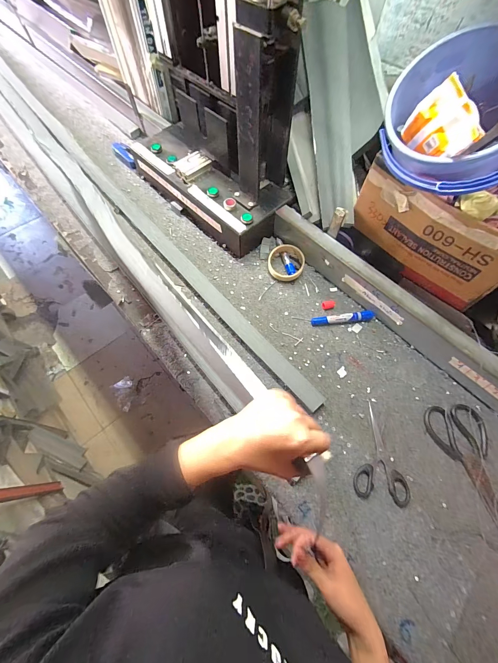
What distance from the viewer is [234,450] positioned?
0.29m

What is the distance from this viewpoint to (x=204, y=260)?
70.5 cm

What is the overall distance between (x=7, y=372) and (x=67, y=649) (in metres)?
1.51

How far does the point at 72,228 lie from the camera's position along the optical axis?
0.76 metres

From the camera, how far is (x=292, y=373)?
1.833 ft

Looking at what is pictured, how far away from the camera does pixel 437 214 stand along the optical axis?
0.47 metres

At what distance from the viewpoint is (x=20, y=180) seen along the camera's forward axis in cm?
83.7

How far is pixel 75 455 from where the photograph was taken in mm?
1154

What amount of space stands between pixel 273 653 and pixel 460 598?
1.312ft

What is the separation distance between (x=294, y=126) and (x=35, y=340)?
67.60 inches

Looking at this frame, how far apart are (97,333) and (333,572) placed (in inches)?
67.91

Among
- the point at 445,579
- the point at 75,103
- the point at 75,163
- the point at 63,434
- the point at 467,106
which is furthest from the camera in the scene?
the point at 63,434

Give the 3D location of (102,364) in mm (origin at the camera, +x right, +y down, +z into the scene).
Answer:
(-825, 186, 1566)

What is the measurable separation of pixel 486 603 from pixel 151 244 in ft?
3.04

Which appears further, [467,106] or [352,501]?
[352,501]

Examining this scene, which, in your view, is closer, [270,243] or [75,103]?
[270,243]

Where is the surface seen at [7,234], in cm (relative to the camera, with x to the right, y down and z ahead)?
(-173.1, -69.8, 199.2)

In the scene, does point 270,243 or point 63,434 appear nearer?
point 270,243

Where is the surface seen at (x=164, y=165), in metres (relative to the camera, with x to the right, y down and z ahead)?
(-0.221, -0.436, 0.730)

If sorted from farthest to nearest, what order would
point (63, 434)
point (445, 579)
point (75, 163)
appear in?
point (63, 434), point (75, 163), point (445, 579)

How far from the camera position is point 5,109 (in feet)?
3.08

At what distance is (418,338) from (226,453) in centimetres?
49.3

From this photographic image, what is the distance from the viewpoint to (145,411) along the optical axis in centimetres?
145.3
